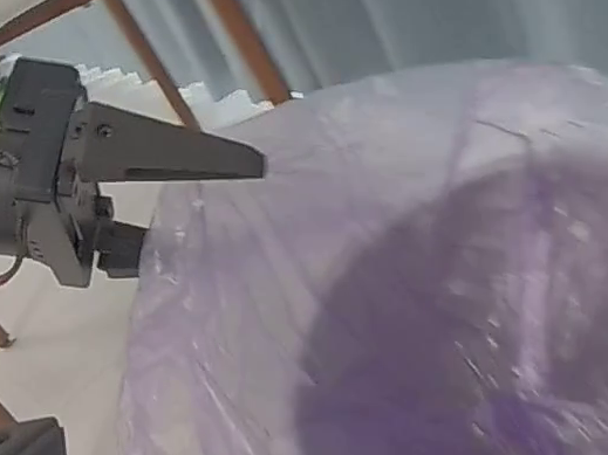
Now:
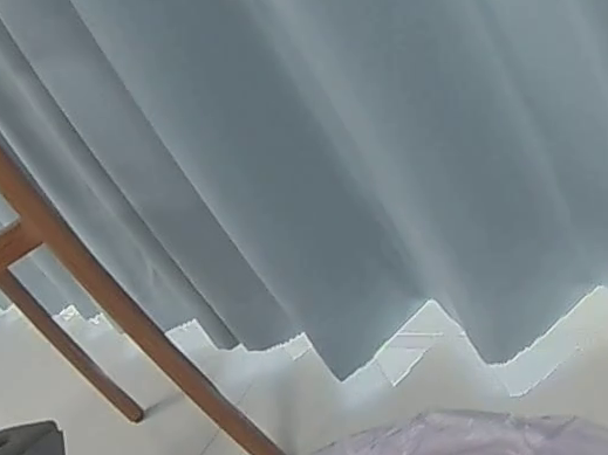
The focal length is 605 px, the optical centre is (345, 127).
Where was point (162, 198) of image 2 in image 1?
out of view
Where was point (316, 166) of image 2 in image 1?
out of view
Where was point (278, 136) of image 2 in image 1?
out of view
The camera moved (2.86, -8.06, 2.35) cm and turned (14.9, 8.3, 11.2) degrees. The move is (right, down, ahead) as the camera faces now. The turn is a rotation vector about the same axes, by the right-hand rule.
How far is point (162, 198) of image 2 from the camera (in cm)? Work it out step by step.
Match in image 1: out of view, so can't triangulate
Estimated depth: about 71.1 cm
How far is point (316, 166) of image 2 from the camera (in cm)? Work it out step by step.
Match in image 1: out of view, so can't triangulate
Estimated depth: about 59.5 cm
